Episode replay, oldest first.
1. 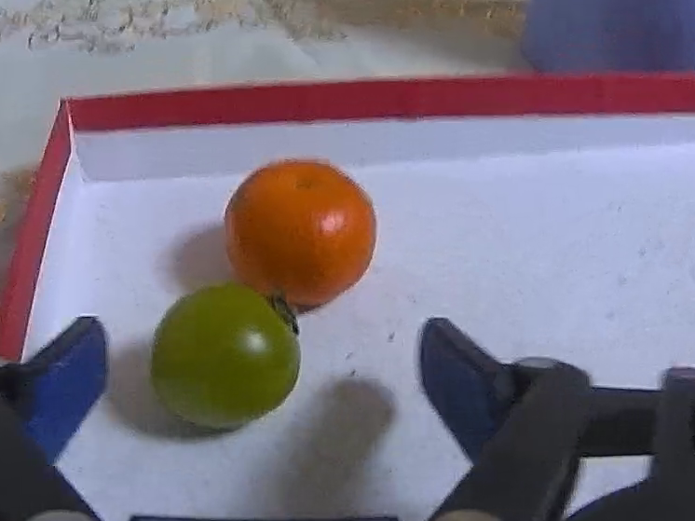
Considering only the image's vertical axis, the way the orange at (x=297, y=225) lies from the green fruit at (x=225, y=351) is up.
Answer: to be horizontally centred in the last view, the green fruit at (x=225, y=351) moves right.
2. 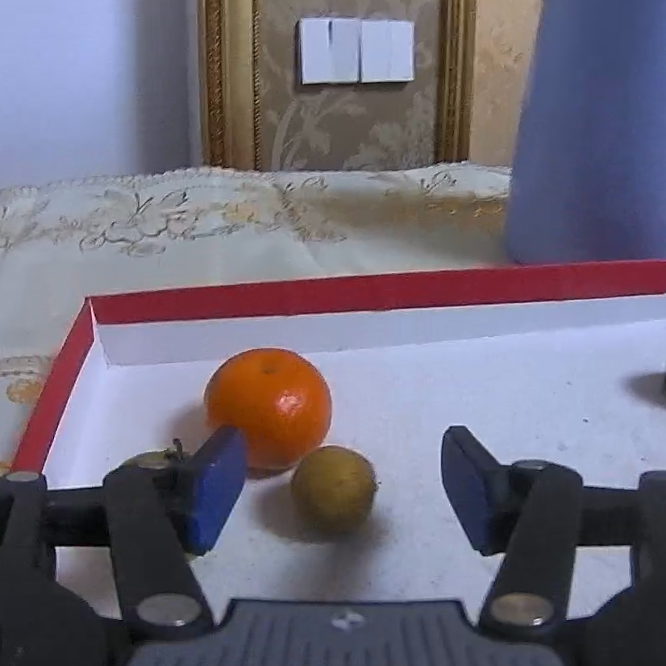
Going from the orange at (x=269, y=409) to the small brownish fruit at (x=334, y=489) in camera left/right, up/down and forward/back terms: 21 mm to the right, 19 mm down and 23 mm back.
